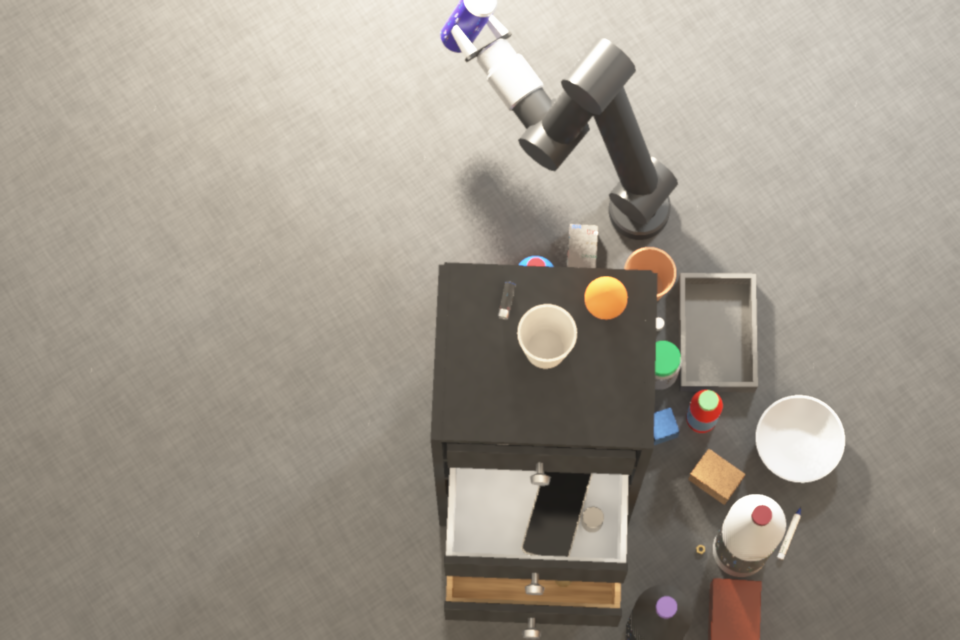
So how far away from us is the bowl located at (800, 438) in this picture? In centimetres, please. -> 382 centimetres.
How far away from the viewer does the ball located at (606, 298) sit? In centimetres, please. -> 315 centimetres.
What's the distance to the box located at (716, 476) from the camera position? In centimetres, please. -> 377 centimetres.
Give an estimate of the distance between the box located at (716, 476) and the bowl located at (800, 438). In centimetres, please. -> 16 centimetres.
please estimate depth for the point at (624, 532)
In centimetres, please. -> 329 centimetres.
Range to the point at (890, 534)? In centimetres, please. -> 379 centimetres.
